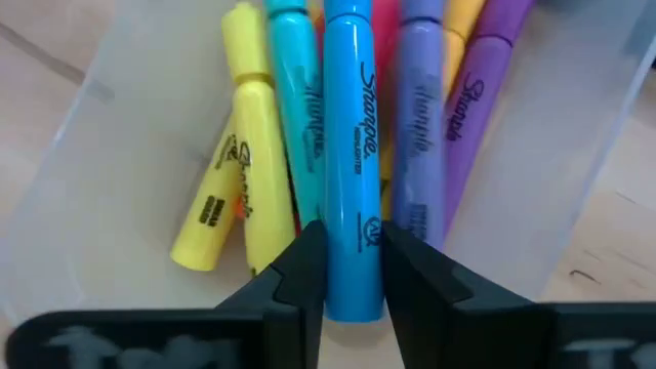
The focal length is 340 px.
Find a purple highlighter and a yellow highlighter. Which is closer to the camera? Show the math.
Purple highlighter: at (484, 66), depth ≈ 13.4 cm
Yellow highlighter: at (270, 231), depth ≈ 11.4 cm
Depths: 11.4 < 13.4
Answer: yellow highlighter
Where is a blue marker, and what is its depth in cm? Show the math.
Position in the image: (354, 296)
Edge pixels: (326, 161), (377, 160)
Apparent span = √((377 − 326)² + (161 − 160)²) = 51 px
Physical span ≈ 1.5 cm
Depth = focal length × physical span ÷ apparent span = 340 × 1.5 ÷ 51 = 10.0 cm
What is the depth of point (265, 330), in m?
0.04
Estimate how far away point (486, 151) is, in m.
0.14
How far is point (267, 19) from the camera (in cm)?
11.7
